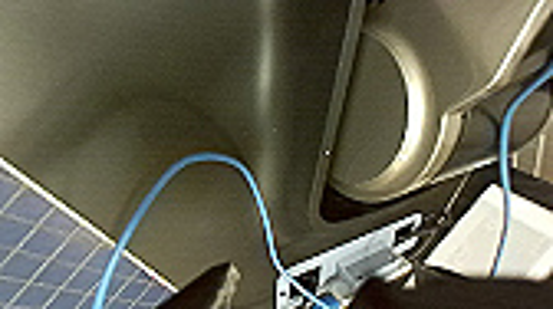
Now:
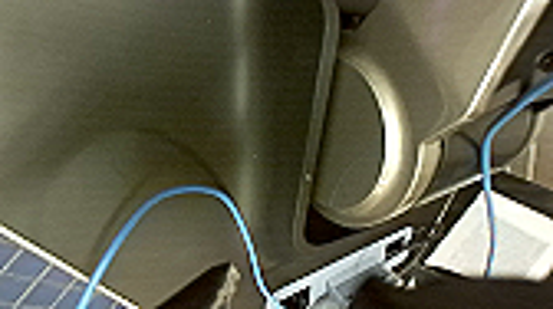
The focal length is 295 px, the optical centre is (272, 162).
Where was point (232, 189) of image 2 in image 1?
[251, 163]
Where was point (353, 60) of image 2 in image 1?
[378, 34]
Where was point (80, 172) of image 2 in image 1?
[110, 136]
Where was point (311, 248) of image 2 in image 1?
[325, 225]
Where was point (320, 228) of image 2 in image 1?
[334, 207]
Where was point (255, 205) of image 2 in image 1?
[273, 181]
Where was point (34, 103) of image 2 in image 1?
[70, 65]
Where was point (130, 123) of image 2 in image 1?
[158, 90]
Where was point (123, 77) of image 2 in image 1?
[154, 43]
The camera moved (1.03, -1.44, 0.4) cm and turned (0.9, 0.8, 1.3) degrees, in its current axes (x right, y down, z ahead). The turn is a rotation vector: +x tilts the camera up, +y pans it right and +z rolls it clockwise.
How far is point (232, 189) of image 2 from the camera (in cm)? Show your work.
Same point in image 1: (251, 163)
Lens distortion: small
Corrected for the turn = (251, 163) rotated by (-0.9, -0.8, -1.3) degrees = (247, 168)
Parallax in y = 168 - 189 = -21 px
Pixels from centre = 168 - 162 = 6 px
Depth = (focal length × move down - pixels from centre × move ahead) / parallax = (295 × (-1.44) - 6 × 0.4) / (-21) = (-424.8 - 2.4) / (-21) = -427.2 / (-21) = 20.3 cm
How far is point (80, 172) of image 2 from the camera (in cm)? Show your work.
Same point in image 1: (110, 136)
Lens distortion: small
Corrected for the turn = (110, 136) rotated by (-0.9, -0.8, -1.3) degrees = (104, 144)
Parallax in y = 144 - 172 = -28 px
Pixels from centre = 144 - 162 = -18 px
Depth = (focal length × move down - pixels from centre × move ahead) / parallax = (295 × (-1.44) - (-18) × 0.4) / (-28) = (-424.8 - (-7.2)) / (-28) = -417.6 / (-28) = 14.9 cm
